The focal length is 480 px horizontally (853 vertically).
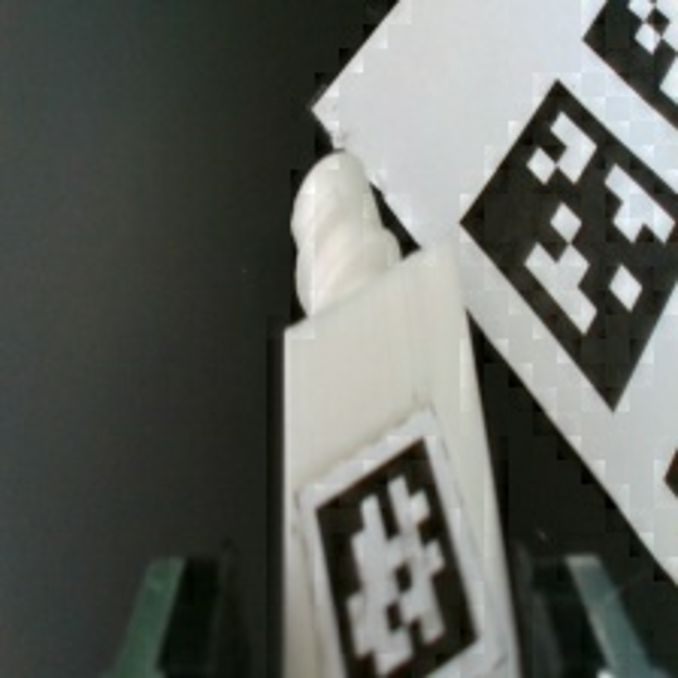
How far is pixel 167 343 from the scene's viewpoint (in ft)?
0.43

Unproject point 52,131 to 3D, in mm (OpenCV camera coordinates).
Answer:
(-96, -38, 159)

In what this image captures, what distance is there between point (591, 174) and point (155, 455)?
0.13 m

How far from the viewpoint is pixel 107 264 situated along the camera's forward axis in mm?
141

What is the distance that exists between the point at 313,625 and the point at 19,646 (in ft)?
0.26

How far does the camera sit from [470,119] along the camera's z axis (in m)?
0.15

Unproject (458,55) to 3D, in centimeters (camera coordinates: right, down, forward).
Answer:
(3.8, -5.2, 15.8)

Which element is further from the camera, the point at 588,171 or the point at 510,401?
the point at 588,171

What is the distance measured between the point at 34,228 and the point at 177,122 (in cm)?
4.6

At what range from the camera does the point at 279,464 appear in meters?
0.12

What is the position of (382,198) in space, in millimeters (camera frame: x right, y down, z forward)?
(12, -23, 142)

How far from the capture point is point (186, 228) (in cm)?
14.3

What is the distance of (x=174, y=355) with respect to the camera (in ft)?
0.43

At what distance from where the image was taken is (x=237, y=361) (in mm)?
128

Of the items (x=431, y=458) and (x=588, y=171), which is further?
(x=588, y=171)

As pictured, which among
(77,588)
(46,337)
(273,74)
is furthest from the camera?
(273,74)

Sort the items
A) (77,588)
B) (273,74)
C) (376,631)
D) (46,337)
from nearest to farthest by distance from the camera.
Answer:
1. (376,631)
2. (77,588)
3. (46,337)
4. (273,74)

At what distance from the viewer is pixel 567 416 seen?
118mm

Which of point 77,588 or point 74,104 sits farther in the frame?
point 74,104

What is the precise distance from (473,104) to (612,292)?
0.05m

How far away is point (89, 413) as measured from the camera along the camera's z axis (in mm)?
126

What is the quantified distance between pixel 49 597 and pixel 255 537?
0.05m
